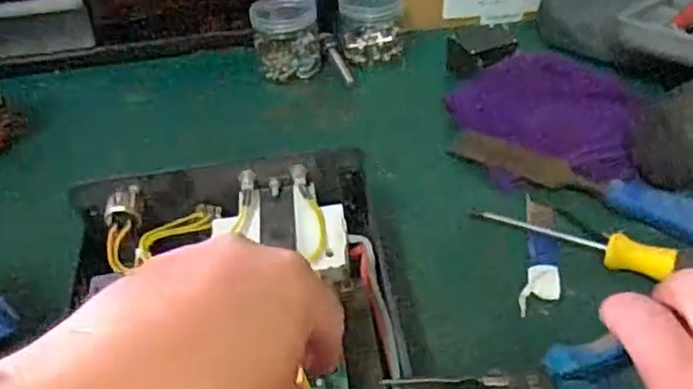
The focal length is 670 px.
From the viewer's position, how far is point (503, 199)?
50.4 cm

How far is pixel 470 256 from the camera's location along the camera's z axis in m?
0.462

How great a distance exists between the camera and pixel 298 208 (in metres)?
0.390

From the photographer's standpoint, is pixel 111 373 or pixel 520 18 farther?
pixel 520 18

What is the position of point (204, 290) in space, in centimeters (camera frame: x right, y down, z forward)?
(-4.2, 2.9, 19.9)

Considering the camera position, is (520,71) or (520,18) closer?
(520,71)

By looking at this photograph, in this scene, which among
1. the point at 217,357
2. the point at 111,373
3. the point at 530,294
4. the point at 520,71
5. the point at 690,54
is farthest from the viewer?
the point at 520,71

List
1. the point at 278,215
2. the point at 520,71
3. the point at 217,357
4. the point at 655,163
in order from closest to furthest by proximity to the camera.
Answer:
the point at 217,357 → the point at 278,215 → the point at 655,163 → the point at 520,71

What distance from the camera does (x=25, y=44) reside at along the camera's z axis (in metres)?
0.662

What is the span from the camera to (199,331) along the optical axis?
190 mm

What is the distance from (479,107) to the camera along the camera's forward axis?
22.12 inches

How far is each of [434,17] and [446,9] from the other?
0.015 meters

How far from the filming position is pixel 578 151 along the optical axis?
0.511 meters

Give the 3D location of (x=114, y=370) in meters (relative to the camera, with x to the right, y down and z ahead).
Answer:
(-0.060, 0.045, 0.170)

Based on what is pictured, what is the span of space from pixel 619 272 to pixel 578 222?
2.33 inches

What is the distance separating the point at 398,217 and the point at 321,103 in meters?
0.183

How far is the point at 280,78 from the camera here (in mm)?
648

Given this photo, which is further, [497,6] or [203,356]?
[497,6]

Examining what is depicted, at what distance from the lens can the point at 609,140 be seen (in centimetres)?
50.6

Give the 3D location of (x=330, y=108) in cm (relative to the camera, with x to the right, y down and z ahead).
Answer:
(-1.5, -8.1, 62.7)

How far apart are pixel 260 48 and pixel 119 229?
1.007 feet

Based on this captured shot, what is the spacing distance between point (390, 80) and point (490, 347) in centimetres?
31.2

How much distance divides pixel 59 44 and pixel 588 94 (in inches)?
20.37
